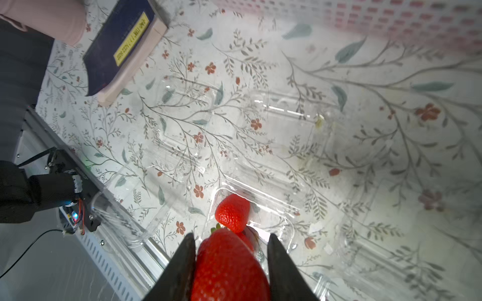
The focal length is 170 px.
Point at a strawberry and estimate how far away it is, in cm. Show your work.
Location: (230, 277)
Opposite edges: (195, 264), (259, 264)
Apparent size = 259 - 195 = 64 px
Real size ≈ 2.7 cm
Distance from the camera = focal length × real size / apparent size = 170 × 2.7 / 64 = 7.2 cm
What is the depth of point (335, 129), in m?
0.185
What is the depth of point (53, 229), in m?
0.392
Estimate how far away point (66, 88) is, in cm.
39.1
